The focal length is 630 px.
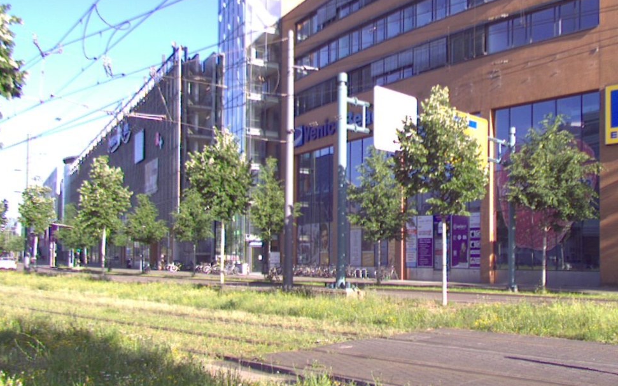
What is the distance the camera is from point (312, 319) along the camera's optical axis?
1707cm

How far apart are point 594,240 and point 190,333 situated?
30.4m

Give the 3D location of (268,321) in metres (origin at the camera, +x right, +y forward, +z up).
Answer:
(-1.01, 16.45, -3.25)

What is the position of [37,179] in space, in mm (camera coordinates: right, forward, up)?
(-17352, 43242, 797)

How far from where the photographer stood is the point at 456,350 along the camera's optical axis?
10.8 metres

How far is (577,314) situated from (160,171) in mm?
69462

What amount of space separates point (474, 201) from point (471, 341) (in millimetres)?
6337

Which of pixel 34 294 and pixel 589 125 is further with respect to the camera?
pixel 589 125

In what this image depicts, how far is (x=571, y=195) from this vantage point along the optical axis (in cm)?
2720

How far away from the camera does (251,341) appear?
38.7 ft

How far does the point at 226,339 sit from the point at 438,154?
784cm

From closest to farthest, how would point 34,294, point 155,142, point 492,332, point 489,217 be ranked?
point 492,332 < point 34,294 < point 489,217 < point 155,142

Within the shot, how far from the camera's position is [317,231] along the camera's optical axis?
2107 inches

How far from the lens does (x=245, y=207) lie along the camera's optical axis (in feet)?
87.8

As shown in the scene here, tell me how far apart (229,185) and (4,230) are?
109 feet

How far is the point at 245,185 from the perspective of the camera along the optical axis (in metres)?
25.6

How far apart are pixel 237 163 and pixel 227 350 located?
14778 mm

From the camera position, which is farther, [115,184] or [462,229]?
[462,229]

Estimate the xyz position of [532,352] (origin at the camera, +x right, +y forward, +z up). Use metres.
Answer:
(3.89, 10.57, -2.69)

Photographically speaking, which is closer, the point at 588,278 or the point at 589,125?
the point at 588,278

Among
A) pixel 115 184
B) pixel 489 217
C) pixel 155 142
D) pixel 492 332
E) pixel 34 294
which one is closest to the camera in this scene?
pixel 492 332

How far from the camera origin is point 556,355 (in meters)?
10.2

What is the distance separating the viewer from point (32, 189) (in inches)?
1706
